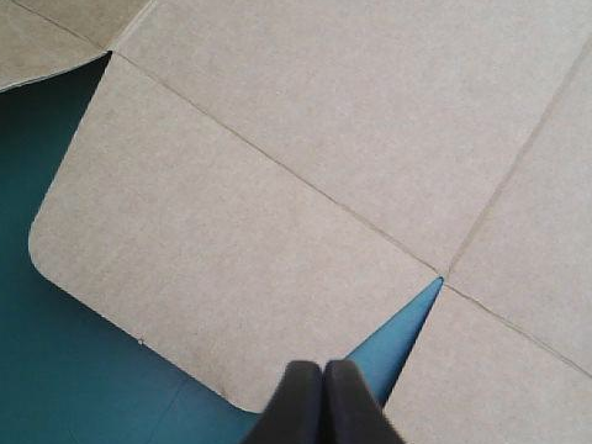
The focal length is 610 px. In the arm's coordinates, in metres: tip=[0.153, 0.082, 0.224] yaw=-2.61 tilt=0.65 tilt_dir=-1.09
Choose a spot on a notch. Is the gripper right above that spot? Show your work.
Notch: at (416, 321)
Going straight down, the gripper lands at: (303, 412)
Offset right in the image ≈ 0.046 m
Offset up in the image ≈ 0.038 m
Image right, in the arm's axes = (cos(yaw), sin(yaw)) = (cos(-2.61), sin(-2.61)) = (-0.862, -0.507)
Image up, in the arm's axes = (-sin(yaw), cos(yaw)) = (0.507, -0.862)
Move = offset right × image right + offset up × image up = 0.046 × (-0.862, -0.507) + 0.038 × (0.507, -0.862) = (-0.020, -0.056) m
New position = tip + move = (0.153, 0.082) + (-0.020, -0.056) = (0.133, 0.026) m
Length of the move = √((-0.020)² + (-0.056)²) = 0.059 m
Lined up (within 0.02 m)? 0.059 ≥ 0.02, so no
